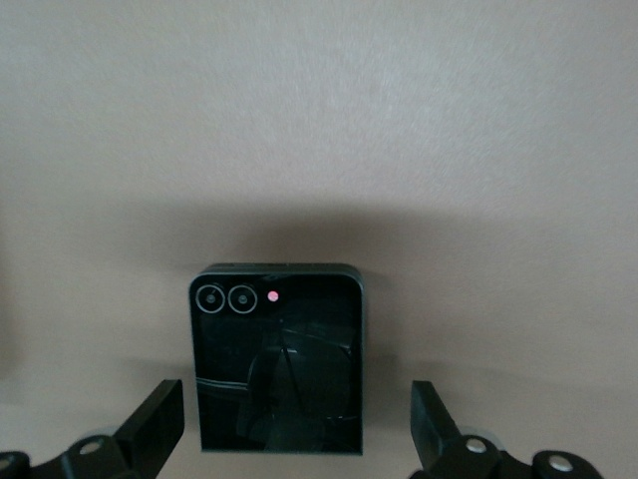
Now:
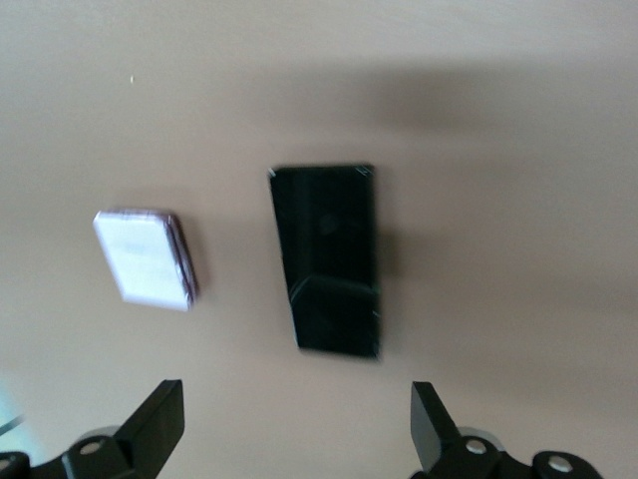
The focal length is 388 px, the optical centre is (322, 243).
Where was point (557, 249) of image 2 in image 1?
[214, 213]
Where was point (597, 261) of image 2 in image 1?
[268, 233]
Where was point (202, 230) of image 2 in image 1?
out of view
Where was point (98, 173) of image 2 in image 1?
out of view
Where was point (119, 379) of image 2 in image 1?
out of view
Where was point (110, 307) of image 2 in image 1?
out of view
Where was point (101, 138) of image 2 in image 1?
out of view
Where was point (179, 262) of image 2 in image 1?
out of view
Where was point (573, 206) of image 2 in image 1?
[223, 140]
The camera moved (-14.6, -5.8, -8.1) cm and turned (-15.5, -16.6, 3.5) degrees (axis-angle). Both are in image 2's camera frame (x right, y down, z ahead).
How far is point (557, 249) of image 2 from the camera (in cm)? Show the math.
Same point in image 1: (214, 213)
Lens distortion: small
Without the rotation = (214, 213) rotated by (15.5, 16.6, -3.5) degrees = (322, 109)
Parallax in x = 322 − 557 = -235 px
Pixels from centre = 322 − 322 = 0 px
Depth = (focal length × move right − pixels from centre × move ahead) / parallax = (388 × (-14.6) − 0 × (-8.1)) / (-235) = (-5664.8 − 0) / (-235) = -5664.8 / (-235) = 24.1 cm
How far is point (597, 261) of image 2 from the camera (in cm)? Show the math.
Same point in image 1: (268, 233)
Lens distortion: small
Without the rotation = (268, 233) rotated by (15.5, 16.6, -3.5) degrees = (378, 124)
Parallax in x = 378 − 597 = -219 px
Pixels from centre = 378 − 322 = 56 px
Depth = (focal length × move right − pixels from centre × move ahead) / parallax = (388 × (-14.6) − 56 × (-8.1)) / (-219) = (-5664.8 − (-453.6)) / (-219) = -5211.2 / (-219) = 23.8 cm
